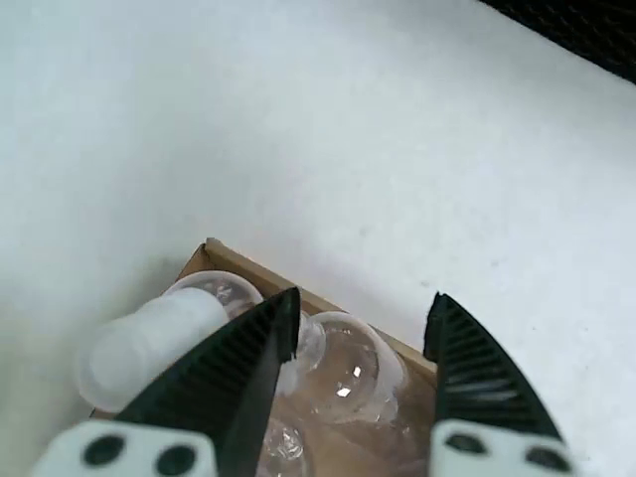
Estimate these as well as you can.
What distance is point <363, 154> from the camera at? Tell me briefly.

0.291 m.

Range to point <575, 288>? Tell me briefly.

I'd say 0.274 m.

camera to point <600, 287> distance pls
Tell me briefly.

The camera is 0.275 m from point <600, 287>.

